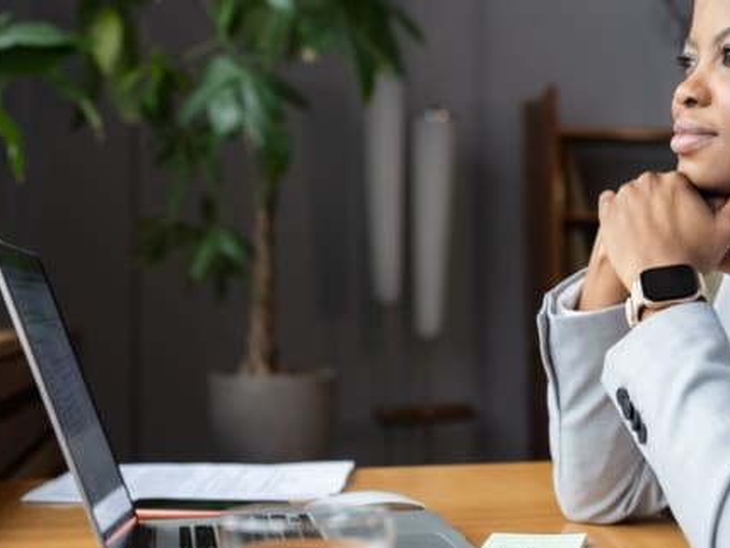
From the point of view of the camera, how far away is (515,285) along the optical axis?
4.53 metres

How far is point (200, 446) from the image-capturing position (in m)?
4.32

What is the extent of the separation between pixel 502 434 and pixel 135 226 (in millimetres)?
1580

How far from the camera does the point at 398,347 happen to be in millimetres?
4483

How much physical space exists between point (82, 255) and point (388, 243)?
3.38 ft

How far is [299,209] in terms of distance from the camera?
441cm

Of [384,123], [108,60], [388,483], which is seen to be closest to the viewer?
[388,483]

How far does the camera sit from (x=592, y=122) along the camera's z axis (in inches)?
180

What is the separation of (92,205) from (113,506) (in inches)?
127

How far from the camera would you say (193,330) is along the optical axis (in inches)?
170

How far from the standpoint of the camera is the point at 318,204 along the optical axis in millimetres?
4414

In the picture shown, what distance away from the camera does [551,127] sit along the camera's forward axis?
408cm

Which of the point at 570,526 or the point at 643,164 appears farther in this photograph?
the point at 643,164

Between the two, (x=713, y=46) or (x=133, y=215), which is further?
(x=133, y=215)

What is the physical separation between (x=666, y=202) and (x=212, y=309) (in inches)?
132

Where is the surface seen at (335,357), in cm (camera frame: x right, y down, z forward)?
(-10, 30, 445)

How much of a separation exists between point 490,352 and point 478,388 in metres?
0.14

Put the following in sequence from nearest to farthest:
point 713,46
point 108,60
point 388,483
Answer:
1. point 713,46
2. point 388,483
3. point 108,60

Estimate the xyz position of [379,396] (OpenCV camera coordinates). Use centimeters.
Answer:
(5, 44, 448)

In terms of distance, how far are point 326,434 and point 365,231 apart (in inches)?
40.4

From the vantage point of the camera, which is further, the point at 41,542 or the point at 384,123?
the point at 384,123

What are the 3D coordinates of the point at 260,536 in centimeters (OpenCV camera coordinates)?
(-6, 14, 68)

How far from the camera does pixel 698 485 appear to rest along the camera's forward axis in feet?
2.89
